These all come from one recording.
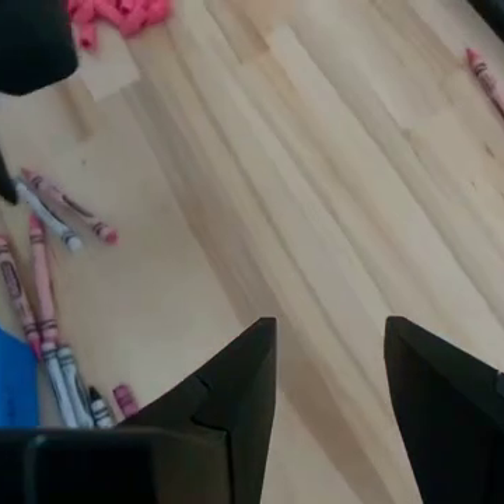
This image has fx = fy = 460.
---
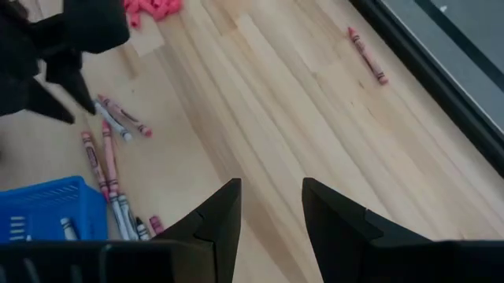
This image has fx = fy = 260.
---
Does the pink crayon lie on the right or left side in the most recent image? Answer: Left
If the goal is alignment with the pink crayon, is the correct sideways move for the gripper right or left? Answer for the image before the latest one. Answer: Left
